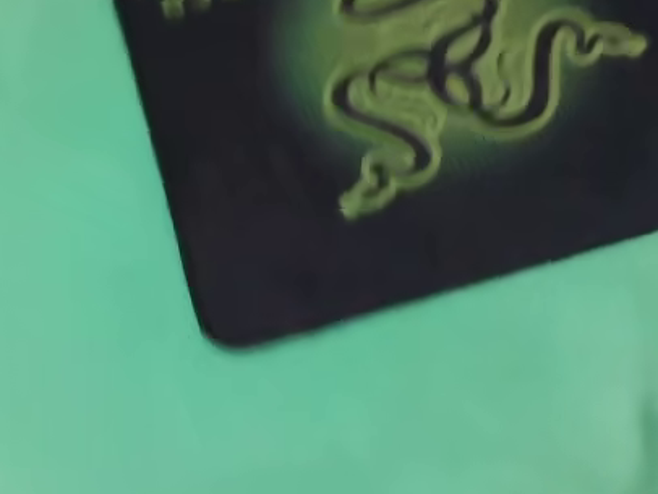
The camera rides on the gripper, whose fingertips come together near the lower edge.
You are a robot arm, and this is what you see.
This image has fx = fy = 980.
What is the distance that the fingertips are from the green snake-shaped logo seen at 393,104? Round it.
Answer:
I'd put it at 33cm.
